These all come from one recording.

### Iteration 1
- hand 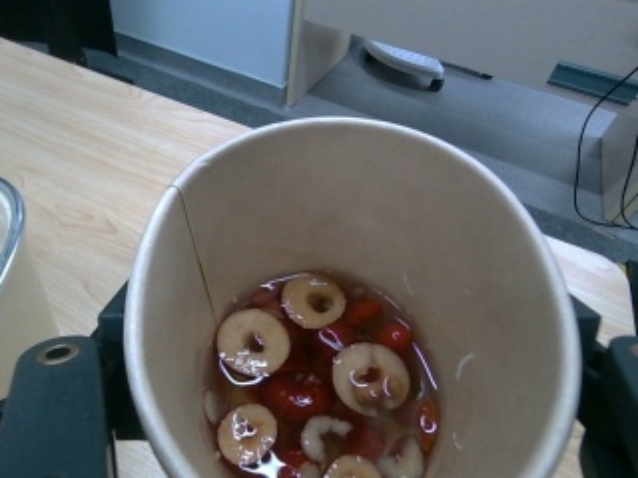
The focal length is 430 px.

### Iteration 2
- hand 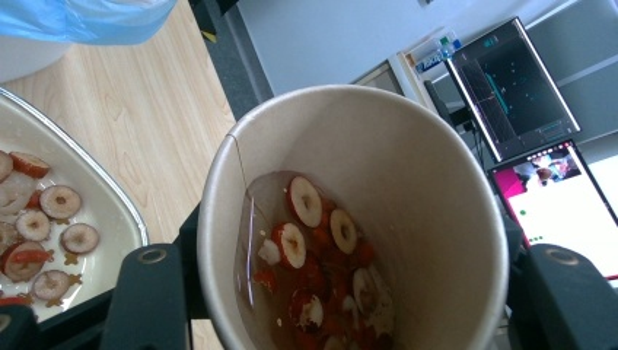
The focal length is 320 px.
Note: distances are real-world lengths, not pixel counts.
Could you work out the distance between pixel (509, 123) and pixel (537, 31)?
0.57 m
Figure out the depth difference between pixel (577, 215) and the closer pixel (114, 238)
1.25 m
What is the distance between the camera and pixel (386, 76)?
1.40 m
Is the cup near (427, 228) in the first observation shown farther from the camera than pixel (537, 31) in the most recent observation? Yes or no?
no
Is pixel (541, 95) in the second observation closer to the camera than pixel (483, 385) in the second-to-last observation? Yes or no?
no
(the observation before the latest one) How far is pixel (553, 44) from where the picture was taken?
1.20 m
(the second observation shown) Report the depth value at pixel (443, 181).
0.09 m
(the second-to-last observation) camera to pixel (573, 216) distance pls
1.43 m
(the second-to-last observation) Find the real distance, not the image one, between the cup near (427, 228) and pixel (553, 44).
1.35 m
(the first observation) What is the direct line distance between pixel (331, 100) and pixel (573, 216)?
0.94 m
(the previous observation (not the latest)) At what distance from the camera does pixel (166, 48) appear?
1.68 m
